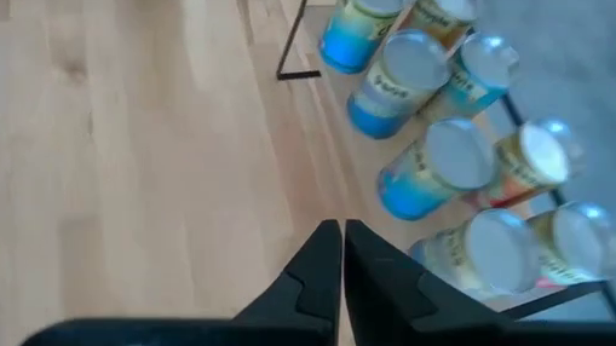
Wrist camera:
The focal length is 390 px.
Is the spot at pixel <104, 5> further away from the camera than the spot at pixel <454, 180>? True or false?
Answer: True
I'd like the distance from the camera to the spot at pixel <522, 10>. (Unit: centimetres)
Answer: 225.0 centimeters
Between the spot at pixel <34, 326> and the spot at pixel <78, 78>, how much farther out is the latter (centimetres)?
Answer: 12.4 centimeters
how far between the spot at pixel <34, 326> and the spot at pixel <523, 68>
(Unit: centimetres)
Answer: 227.1 centimeters
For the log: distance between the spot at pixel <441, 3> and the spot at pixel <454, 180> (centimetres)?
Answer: 20.5 centimeters
